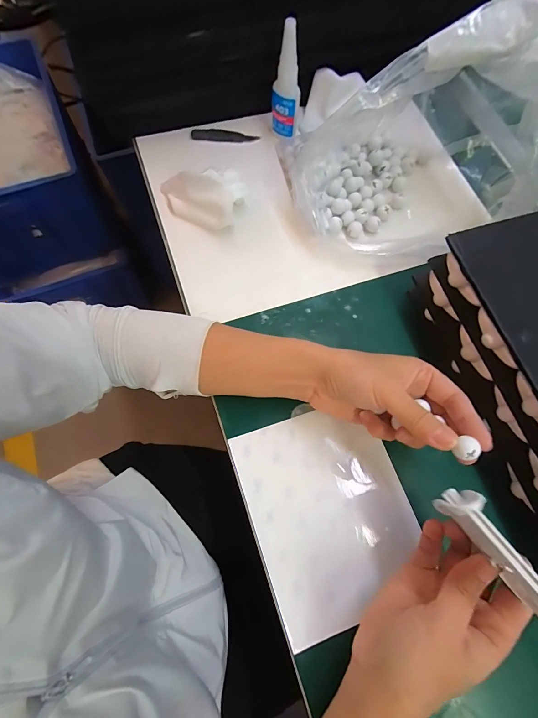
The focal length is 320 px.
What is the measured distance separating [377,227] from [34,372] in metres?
0.373

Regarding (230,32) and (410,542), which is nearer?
(410,542)

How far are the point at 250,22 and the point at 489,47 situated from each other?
0.236 meters

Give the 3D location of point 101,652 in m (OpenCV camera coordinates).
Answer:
(-0.109, 0.193, 0.196)

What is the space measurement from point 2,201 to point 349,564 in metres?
0.990

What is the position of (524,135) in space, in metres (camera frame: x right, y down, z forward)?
(0.254, -0.219, 0.341)

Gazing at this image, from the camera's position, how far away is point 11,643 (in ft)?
0.513

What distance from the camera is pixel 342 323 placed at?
351 mm

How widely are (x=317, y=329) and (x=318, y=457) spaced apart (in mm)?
133

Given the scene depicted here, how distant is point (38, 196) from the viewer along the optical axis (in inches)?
30.62

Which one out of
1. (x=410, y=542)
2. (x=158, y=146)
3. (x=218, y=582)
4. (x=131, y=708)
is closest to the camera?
(x=131, y=708)

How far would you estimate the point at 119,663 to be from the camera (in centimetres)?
20.3

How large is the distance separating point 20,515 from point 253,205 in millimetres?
370

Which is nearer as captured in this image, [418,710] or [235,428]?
[418,710]

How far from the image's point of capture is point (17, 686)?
14.9cm

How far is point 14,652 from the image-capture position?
155 mm

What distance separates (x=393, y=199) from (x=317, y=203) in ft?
0.333

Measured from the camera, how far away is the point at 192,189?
0.373 metres

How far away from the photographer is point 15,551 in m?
0.176

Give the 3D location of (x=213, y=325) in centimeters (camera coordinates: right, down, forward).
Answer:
(-4.9, -2.8, 28.9)

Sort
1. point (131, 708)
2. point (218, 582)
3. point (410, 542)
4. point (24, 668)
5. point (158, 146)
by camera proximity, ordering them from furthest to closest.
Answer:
point (158, 146)
point (218, 582)
point (410, 542)
point (131, 708)
point (24, 668)

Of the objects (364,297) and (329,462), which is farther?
(364,297)

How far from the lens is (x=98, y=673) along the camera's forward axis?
7.28 inches
